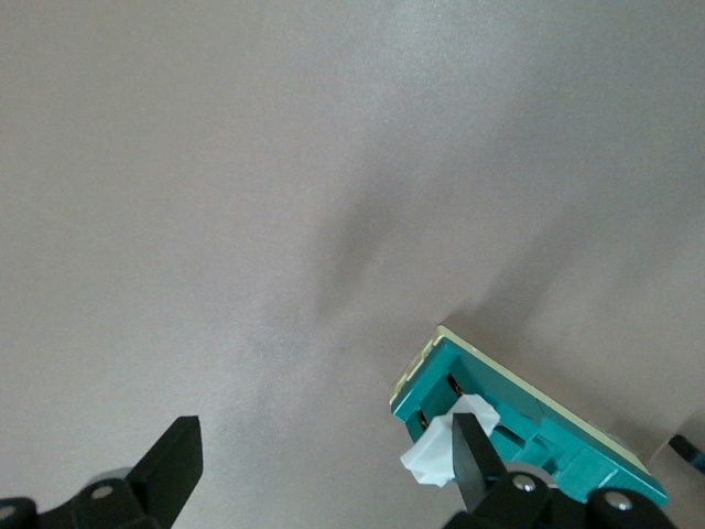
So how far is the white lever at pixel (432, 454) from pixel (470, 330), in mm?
67 mm.
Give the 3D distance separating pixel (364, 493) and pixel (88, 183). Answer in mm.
220 mm.
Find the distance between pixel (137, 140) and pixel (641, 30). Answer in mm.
234 mm.
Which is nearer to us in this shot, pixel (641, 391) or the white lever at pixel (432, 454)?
The white lever at pixel (432, 454).
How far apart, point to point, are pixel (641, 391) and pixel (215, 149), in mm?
239 mm.
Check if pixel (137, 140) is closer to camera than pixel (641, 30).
No.
